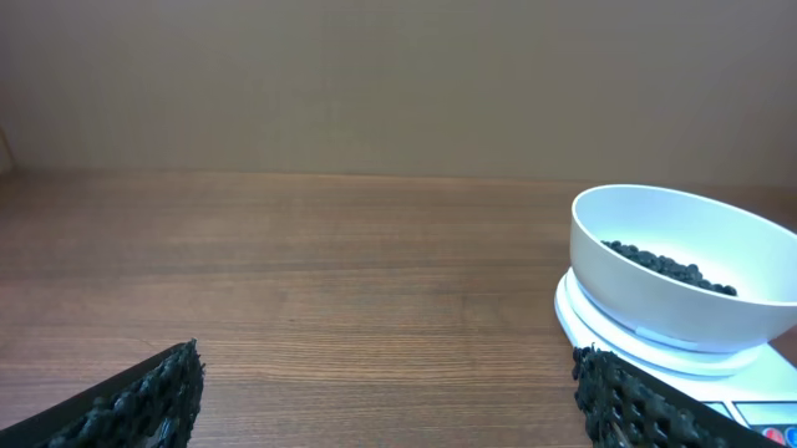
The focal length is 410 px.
**Question:** How far left or right of the fingertips is the white bowl near (681, 225)? I need it in centimetres.
**Answer:** Right: 25.9 centimeters.

**Question:** Give the sideways, vertical and forward/back distances from the fingertips to the scale near (742, 383). I need it in centimetres.
**Answer:** Right: 23.9 centimeters, down: 14.9 centimeters, forward: 13.1 centimeters.

**Question:** Is the white bowl near (681, 225) still farther away than 18 centimeters along the line the tool tip is pointing? Reply YES or NO.
**Answer:** YES.

